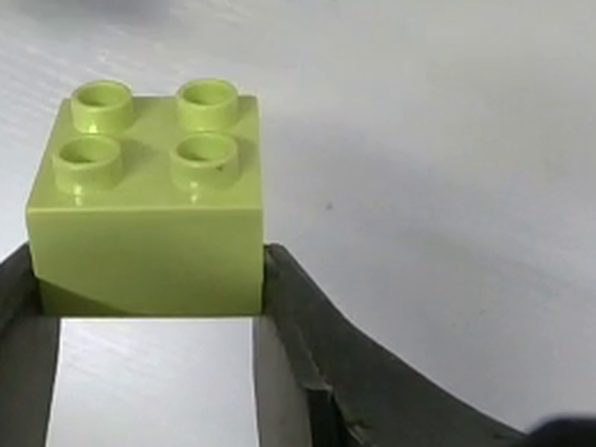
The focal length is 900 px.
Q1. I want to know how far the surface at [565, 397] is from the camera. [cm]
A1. approx. 28.0 centimeters

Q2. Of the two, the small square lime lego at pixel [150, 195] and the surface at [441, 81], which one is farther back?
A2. the surface at [441, 81]

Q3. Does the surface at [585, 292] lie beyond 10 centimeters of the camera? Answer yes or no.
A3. yes

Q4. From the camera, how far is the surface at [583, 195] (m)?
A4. approx. 0.267 meters

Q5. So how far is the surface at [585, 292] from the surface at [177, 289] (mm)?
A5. approx. 181 millimeters

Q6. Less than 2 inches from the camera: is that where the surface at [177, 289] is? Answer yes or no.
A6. no

